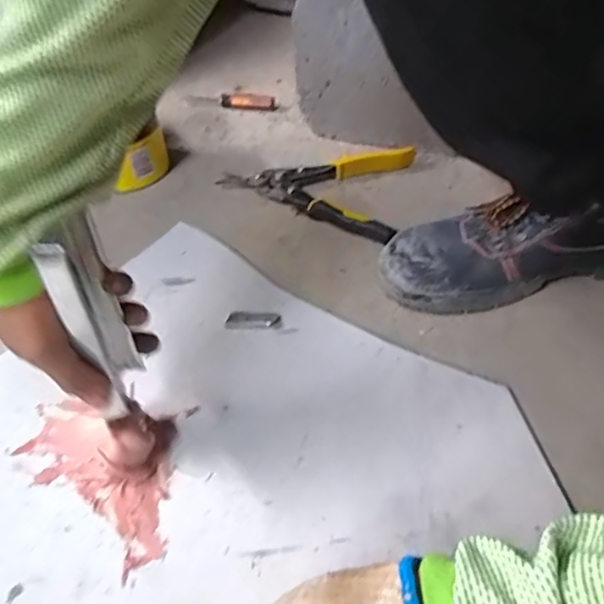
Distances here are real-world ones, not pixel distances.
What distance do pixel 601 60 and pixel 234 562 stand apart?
363 millimetres

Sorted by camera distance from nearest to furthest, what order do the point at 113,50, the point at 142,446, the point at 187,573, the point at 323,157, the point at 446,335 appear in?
1. the point at 113,50
2. the point at 187,573
3. the point at 142,446
4. the point at 446,335
5. the point at 323,157

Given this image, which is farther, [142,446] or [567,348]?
[567,348]

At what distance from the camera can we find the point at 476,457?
1.423 ft

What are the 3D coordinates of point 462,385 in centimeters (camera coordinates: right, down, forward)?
(13.3, 7.0, 48.3)

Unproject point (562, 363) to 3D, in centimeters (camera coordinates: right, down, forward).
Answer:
(22.5, 5.4, 50.6)

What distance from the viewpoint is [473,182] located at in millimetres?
671

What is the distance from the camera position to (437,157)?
72.6 centimetres

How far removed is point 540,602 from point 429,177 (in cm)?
55.7

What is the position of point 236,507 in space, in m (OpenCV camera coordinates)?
(-0.048, 0.150, 0.414)

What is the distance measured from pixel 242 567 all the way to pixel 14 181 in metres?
0.283

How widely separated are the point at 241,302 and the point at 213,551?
0.245m

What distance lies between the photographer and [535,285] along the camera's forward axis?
55.2 cm

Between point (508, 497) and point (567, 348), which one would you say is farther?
point (567, 348)

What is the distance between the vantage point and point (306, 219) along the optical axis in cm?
66.0

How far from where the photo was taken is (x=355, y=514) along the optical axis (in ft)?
1.338

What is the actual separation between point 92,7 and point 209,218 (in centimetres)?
41.7

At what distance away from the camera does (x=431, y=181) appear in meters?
0.692

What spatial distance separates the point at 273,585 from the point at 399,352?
8.79 inches

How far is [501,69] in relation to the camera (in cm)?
32.1

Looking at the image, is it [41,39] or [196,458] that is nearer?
[41,39]

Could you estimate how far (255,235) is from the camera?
653mm

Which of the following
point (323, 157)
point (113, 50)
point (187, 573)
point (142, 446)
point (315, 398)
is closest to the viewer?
point (113, 50)
